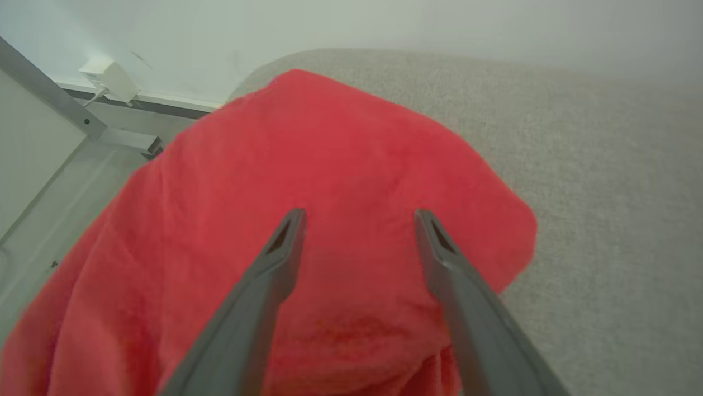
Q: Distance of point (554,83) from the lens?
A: 0.176 meters
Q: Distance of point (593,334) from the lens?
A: 0.100 meters
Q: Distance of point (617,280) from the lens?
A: 0.108 meters
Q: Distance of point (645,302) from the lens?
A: 0.102 meters
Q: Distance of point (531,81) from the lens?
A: 0.179 meters
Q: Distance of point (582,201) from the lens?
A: 0.127 meters
